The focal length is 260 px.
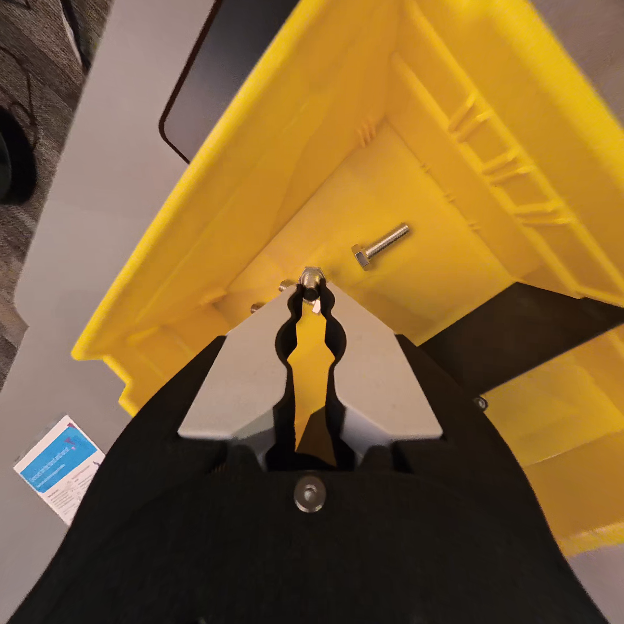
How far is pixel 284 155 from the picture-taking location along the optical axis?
0.118 metres

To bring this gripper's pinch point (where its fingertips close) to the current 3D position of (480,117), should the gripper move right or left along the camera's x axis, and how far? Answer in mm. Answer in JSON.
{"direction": "right", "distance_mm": 59}

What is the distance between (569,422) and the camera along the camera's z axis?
0.613ft

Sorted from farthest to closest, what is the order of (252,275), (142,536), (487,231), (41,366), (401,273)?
(41,366) → (252,275) → (401,273) → (487,231) → (142,536)

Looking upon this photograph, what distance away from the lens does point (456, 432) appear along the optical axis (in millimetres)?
64

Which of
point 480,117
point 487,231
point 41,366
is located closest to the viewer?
point 480,117

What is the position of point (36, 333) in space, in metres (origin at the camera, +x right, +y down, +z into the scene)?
(-0.332, 0.026, 0.315)

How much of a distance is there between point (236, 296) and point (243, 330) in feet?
0.421

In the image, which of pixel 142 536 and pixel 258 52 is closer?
pixel 142 536

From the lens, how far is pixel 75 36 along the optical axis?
0.825 metres

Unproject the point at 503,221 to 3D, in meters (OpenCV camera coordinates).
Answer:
(0.095, -0.045, 0.129)

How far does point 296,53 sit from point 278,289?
13.7 cm

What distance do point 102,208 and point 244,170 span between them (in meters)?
0.197

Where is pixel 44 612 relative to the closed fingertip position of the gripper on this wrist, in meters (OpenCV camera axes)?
(-0.040, 0.061, -0.112)

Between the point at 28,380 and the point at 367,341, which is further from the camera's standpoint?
the point at 28,380

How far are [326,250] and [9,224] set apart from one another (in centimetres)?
170.0

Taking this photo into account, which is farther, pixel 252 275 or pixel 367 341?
pixel 252 275

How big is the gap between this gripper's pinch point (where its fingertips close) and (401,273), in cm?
7.1

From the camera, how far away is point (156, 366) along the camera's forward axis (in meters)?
0.161

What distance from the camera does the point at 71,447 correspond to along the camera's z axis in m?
0.377

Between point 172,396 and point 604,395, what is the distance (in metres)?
0.259

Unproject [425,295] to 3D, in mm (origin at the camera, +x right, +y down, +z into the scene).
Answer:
(79, -12, 183)

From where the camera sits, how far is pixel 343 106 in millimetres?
117

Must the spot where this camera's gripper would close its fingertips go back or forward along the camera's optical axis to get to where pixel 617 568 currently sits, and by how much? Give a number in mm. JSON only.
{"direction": "forward", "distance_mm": 64}

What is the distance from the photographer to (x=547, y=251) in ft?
0.383

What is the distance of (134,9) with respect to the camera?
6.86 inches

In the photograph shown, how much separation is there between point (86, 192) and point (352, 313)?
0.264 metres
